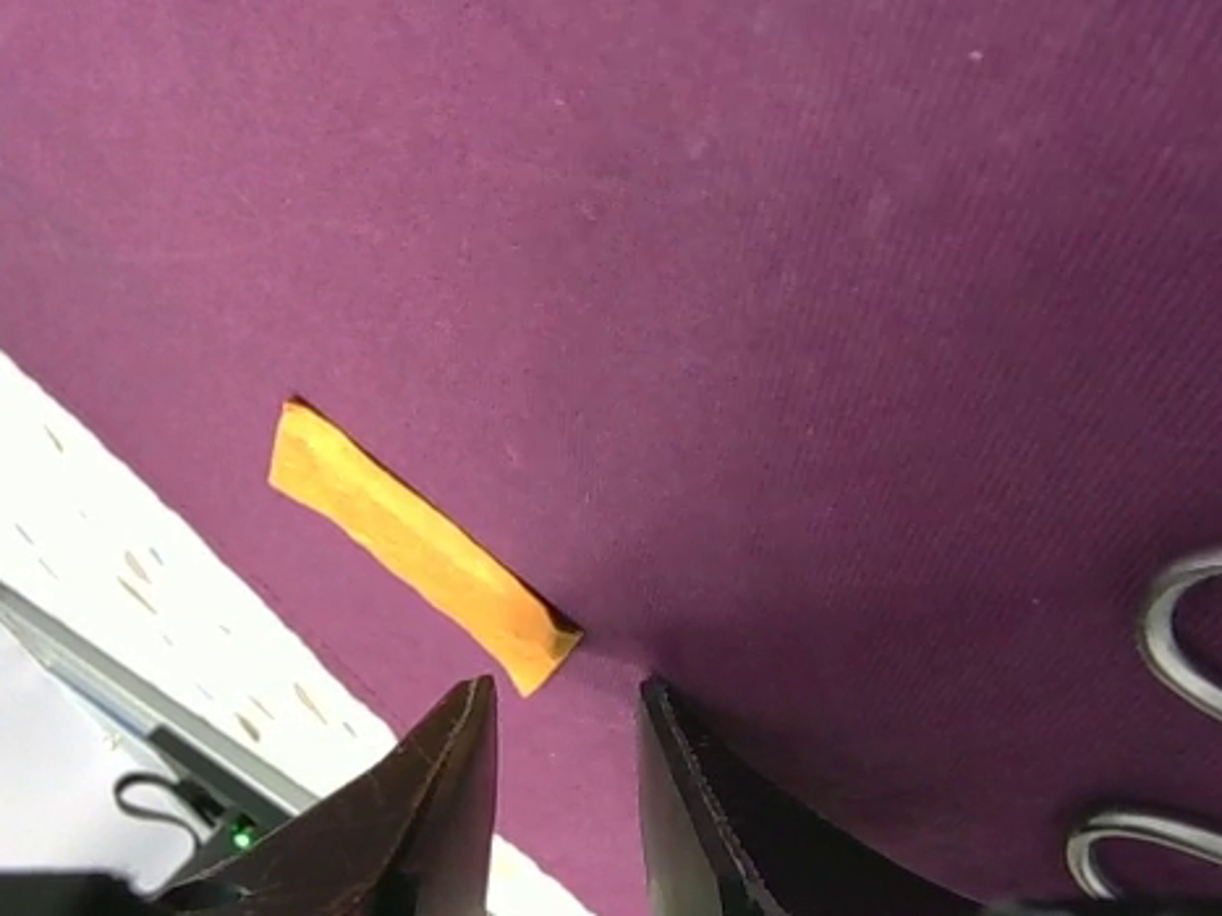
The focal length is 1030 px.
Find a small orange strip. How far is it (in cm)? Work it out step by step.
Position in the image: (419, 545)
Edges: (275, 430), (558, 667)
Span in the image = √((558 - 275)² + (667 - 430)²) = 369 px
True span ≈ 5.8 cm
Distance = focal length × true span / span in the image = 1030 × 5.8 / 369 = 16.2 cm
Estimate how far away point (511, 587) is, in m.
0.151
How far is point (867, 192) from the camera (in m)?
0.072
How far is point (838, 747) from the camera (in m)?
0.125
